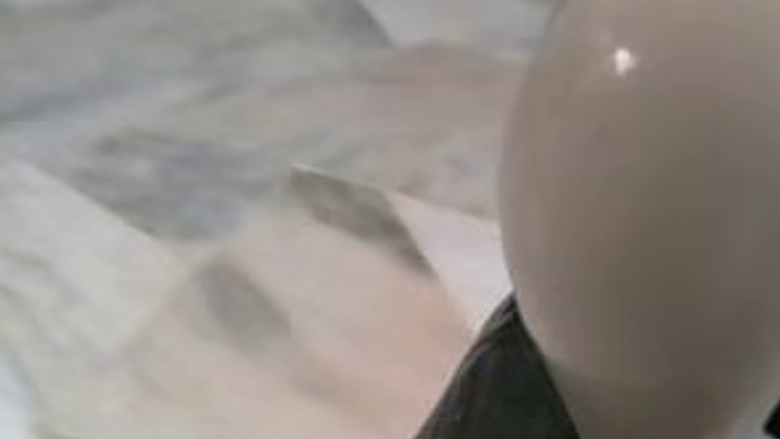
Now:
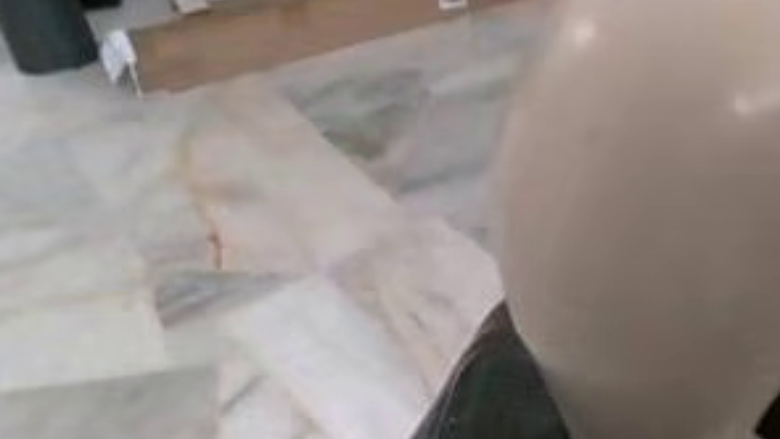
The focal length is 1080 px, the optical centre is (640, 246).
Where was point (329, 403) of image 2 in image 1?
out of view
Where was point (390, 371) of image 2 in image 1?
out of view
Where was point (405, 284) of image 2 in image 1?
out of view
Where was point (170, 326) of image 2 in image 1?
out of view
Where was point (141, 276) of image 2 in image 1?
out of view
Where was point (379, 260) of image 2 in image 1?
out of view
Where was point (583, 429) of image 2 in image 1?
on the gripper
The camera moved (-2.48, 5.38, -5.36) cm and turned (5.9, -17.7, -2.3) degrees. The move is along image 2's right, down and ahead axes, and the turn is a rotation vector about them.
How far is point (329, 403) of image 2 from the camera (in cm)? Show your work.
Match in image 1: out of view, so can't triangulate
Estimated depth ≈ 114.4 cm
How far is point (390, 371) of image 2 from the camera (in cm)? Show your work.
Match in image 1: out of view, so can't triangulate
Estimated depth ≈ 118.0 cm
